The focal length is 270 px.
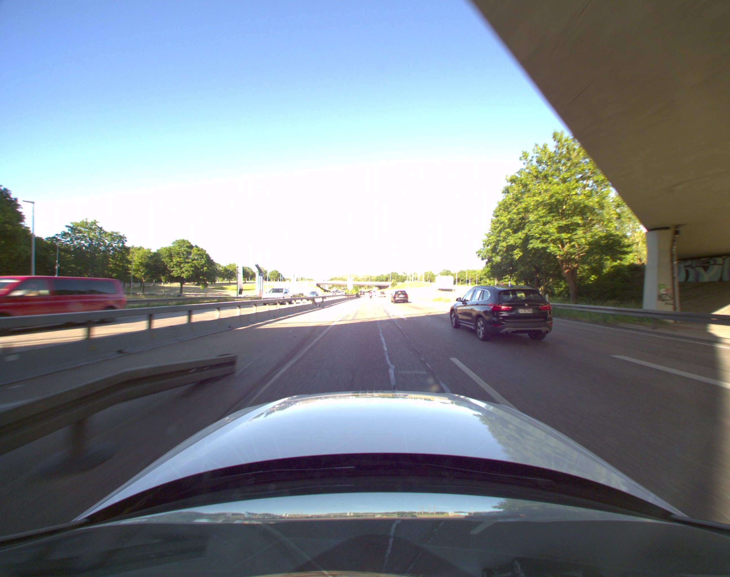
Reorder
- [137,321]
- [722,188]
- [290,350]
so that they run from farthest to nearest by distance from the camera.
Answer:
[137,321]
[722,188]
[290,350]

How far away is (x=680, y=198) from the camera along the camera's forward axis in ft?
33.0

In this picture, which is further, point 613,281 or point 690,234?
point 613,281

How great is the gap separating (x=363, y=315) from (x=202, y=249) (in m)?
69.9

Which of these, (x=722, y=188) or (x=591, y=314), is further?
(x=591, y=314)

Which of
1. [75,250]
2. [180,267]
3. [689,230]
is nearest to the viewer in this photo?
[689,230]

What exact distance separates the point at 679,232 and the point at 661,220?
447 cm

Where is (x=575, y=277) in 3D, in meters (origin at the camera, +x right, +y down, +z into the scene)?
(18.20, -0.84, 24.16)

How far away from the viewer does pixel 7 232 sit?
32.3m

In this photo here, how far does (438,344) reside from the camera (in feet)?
24.7

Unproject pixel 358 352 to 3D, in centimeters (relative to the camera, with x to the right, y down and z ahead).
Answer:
(-29, 159, 674)

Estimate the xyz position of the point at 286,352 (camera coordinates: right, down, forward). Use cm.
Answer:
(-205, 158, 672)

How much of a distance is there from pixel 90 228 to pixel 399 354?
7013 centimetres

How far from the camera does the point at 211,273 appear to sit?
72730 millimetres

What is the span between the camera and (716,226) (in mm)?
13743

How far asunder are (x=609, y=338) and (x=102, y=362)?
12637 mm

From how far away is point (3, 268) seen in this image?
2737 inches

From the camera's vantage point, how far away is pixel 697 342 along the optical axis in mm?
7774

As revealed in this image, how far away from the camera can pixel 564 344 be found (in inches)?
285

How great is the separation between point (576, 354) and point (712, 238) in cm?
1996

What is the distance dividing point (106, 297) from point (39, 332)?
2796 millimetres

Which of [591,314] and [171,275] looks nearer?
[591,314]

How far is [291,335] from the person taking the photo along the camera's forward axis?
9.07 metres
